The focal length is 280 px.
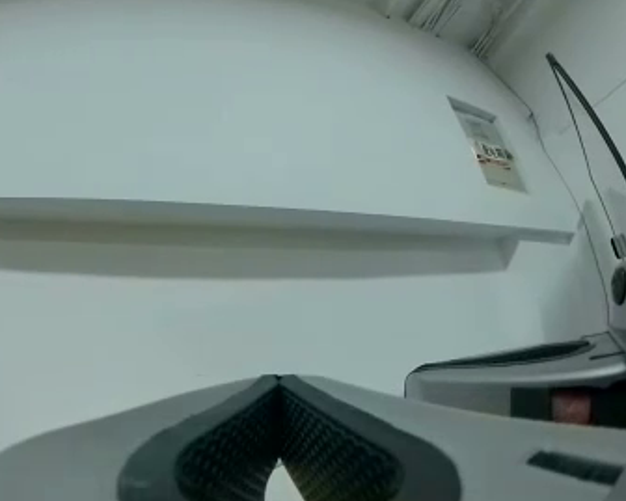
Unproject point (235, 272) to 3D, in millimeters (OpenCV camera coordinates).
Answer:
(-243, 72, 863)

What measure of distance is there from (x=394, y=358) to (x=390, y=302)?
202 mm

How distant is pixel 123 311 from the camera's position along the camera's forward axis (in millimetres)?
691

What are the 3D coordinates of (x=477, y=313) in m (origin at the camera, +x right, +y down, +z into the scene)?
(0.746, 0.286, 1.193)

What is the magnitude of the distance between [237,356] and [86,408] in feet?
1.489

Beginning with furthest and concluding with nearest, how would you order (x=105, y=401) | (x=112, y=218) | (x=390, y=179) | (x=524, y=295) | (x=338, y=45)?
(x=524, y=295) → (x=338, y=45) → (x=390, y=179) → (x=112, y=218) → (x=105, y=401)

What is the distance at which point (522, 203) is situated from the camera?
1329mm

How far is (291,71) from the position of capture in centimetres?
103.0

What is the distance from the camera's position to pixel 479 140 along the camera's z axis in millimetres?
1393

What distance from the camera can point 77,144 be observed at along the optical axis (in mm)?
614

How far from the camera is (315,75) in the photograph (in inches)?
42.28

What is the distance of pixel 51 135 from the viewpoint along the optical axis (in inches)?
23.20

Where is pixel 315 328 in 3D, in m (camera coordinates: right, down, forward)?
(0.012, 0.253, 0.896)

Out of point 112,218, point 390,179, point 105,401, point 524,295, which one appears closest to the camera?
point 105,401

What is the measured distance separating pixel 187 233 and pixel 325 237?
1.598 ft

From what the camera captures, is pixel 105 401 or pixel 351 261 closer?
pixel 105 401

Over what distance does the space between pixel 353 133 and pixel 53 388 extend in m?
1.283

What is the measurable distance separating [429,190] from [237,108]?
77.0 centimetres

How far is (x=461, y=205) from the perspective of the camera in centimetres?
110.1

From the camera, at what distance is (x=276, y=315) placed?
2.833 ft

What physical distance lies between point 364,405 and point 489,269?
152.5cm

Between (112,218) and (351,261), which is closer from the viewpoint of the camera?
(112,218)

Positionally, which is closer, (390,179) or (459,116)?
(390,179)
